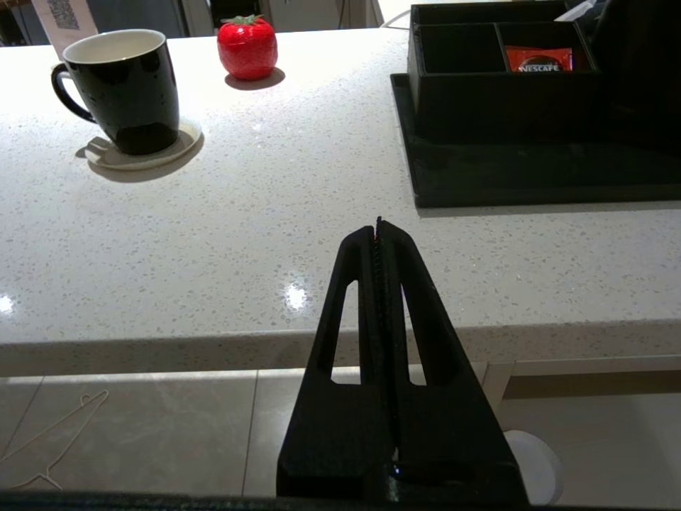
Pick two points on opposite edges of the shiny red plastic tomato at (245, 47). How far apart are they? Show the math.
Physical size ≈ 7.0 cm
Endpoints: (218, 51), (276, 44)
Size in pixels = √((276 − 218)² + (51 − 44)²) = 58 px
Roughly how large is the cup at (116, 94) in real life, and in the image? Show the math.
Physical size ≈ 11.8 cm
Endpoints: (104, 33), (128, 153)
Size in pixels = √((128 − 104)² + (153 − 33)²) = 122 px
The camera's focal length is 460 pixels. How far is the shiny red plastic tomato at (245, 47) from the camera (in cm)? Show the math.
Distance from the camera = focal length × physical size / size in pixels = 460 × 7.0 / 58 = 55.5 cm
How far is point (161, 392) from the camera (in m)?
1.189
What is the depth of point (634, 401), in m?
1.103
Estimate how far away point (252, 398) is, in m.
1.165
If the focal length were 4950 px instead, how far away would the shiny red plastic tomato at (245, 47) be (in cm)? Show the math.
Distance from the camera = focal length × physical size / size in pixels = 4950 × 7.0 / 58 = 597.4 cm
